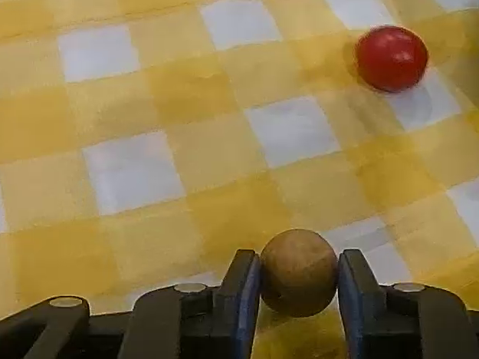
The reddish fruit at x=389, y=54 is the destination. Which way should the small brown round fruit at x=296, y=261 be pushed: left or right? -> right
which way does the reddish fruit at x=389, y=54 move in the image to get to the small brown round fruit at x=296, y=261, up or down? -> down
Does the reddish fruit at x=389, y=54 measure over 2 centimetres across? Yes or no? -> yes
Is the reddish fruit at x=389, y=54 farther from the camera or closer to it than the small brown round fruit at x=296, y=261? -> farther
